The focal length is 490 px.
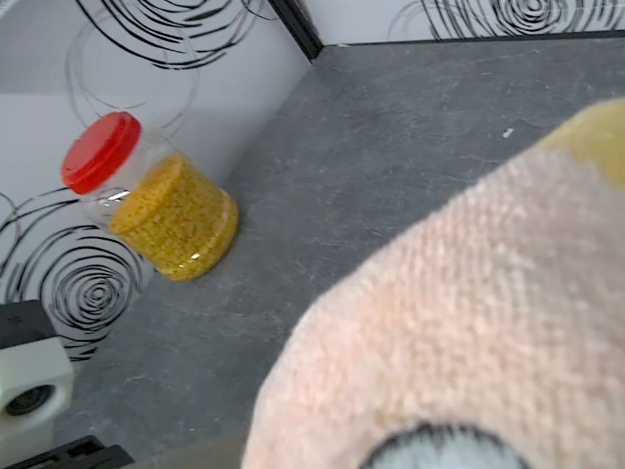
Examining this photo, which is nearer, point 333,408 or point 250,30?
point 333,408

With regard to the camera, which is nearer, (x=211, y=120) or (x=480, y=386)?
(x=480, y=386)

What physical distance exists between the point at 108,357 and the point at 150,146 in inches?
11.44

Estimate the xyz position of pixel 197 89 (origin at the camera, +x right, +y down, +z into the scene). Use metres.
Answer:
(-0.186, -0.223, 0.811)

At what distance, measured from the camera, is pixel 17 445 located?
24.7cm

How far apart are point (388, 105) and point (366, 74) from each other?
0.318 feet

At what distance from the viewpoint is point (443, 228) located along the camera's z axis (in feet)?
0.253

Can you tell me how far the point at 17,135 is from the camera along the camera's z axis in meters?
0.679

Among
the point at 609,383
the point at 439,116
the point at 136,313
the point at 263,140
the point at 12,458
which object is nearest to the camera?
the point at 609,383

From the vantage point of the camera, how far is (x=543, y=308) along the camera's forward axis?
62mm

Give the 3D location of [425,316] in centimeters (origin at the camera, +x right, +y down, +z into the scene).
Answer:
(1.6, 1.1, 6.9)

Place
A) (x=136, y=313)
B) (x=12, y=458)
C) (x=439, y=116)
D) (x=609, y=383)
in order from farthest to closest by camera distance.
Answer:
(x=136, y=313) → (x=439, y=116) → (x=12, y=458) → (x=609, y=383)

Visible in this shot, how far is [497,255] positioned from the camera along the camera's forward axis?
0.069 m

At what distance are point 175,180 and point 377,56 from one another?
353 millimetres

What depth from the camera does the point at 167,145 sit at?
62.9cm

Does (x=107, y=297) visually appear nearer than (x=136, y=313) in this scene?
No

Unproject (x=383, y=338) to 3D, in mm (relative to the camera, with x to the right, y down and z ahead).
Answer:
(10, 14, 71)

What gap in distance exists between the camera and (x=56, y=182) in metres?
0.721

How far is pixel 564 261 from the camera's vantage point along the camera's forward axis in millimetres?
65

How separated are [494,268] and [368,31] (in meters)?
0.794

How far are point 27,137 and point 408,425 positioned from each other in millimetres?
752

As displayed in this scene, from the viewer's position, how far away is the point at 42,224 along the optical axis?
2.372 ft

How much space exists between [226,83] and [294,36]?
0.159 metres
